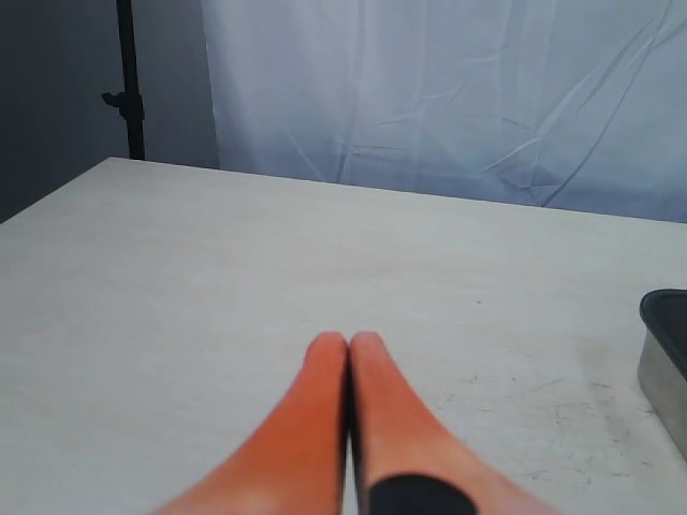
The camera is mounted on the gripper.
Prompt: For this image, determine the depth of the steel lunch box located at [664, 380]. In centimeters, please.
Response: 35.6 centimeters

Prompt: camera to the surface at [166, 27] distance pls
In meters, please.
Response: 0.723 meters

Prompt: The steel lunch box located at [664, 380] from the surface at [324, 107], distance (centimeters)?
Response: 52.3 centimeters

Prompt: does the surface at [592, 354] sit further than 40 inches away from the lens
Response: No

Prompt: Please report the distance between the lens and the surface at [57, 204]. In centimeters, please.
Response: 60.8 centimeters

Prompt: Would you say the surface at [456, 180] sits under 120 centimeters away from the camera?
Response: Yes

